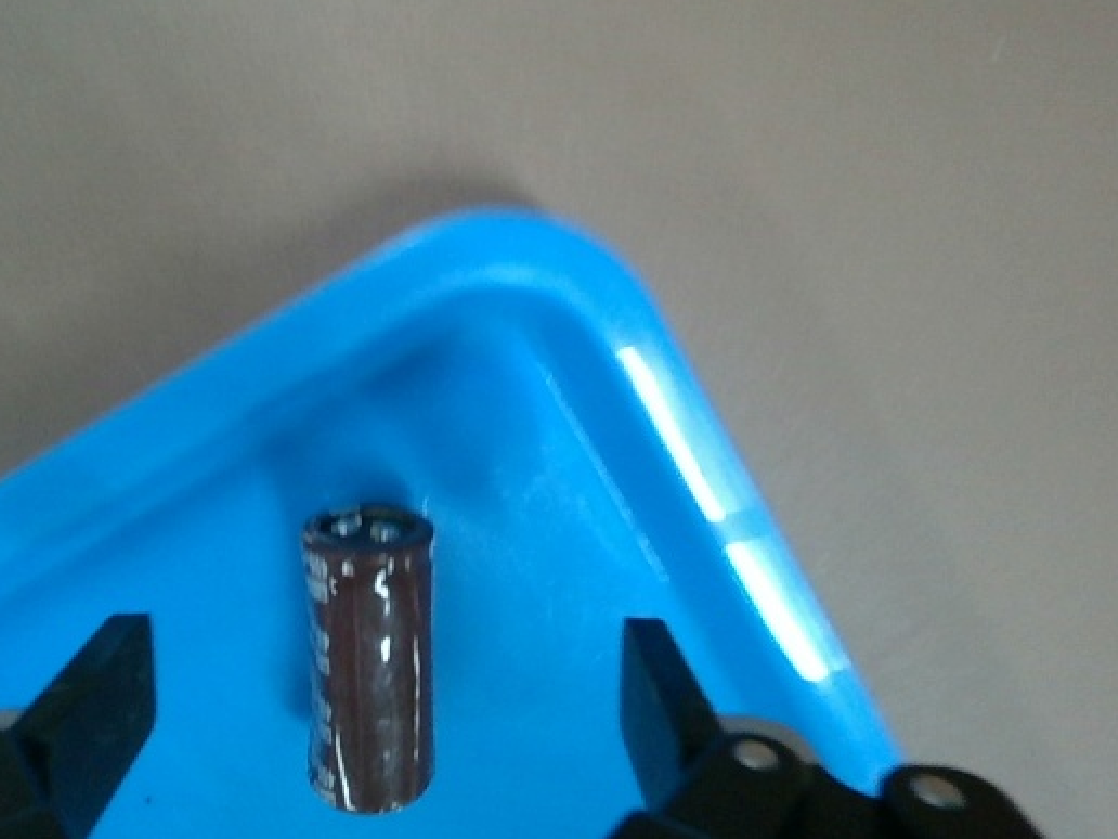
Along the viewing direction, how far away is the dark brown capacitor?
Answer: 0.173 metres
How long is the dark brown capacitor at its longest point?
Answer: 0.065 metres
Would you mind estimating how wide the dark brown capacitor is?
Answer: 0.025 metres
